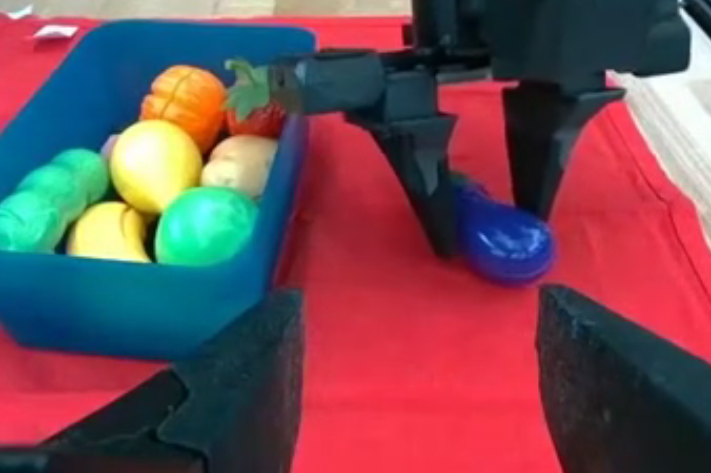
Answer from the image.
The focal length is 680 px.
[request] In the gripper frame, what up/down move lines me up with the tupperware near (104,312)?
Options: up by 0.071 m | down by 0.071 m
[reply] down by 0.071 m
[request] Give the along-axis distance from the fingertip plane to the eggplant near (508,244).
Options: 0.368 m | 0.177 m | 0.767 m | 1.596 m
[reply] 0.177 m
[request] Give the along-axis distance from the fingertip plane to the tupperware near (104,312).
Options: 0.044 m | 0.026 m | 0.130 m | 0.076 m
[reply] 0.130 m
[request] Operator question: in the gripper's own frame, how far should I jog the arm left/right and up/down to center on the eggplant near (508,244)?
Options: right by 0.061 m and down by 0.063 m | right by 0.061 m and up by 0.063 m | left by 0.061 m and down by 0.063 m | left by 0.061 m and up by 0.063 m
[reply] right by 0.061 m and down by 0.063 m
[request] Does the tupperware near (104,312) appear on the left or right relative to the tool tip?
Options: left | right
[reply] left
